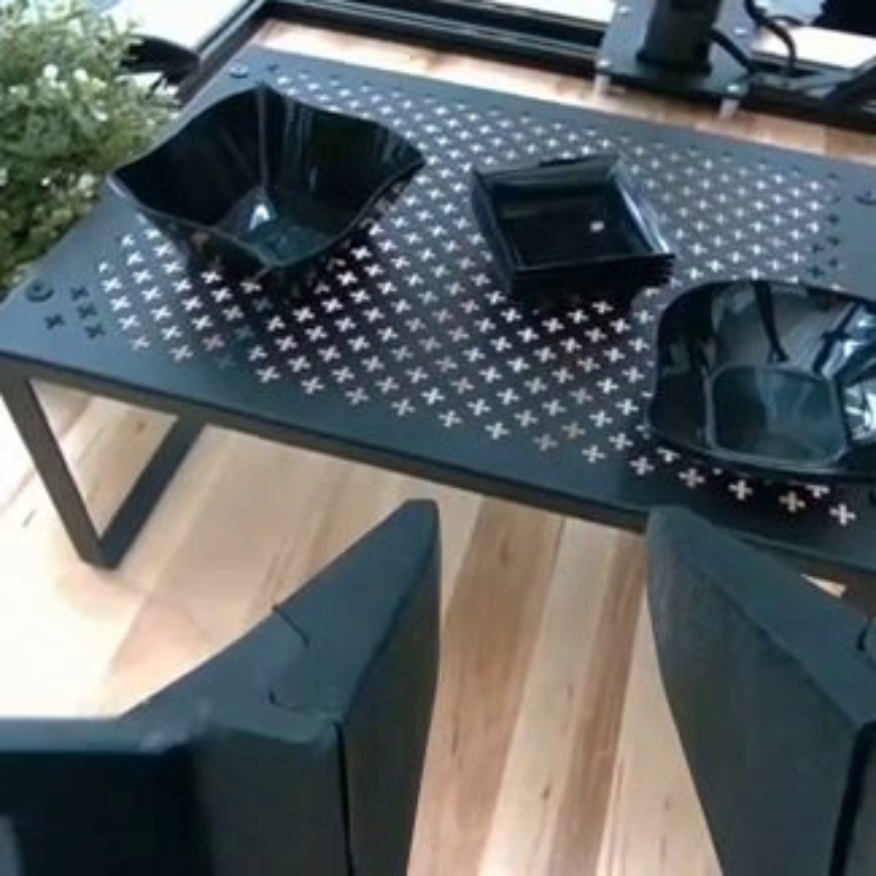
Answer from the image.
If the wavy dish at 265,171 slid sideways at a constant speed, which way, right or left, would get it out of the photo sooner?
left

If I poke the wavy dish at 265,171 on its right side, will it slide toward the centre of the photo?
no

Tapping the crinkled bowl at 793,384 on its left edge sends it which way, toward the centre or away from the centre of the image?
away from the centre

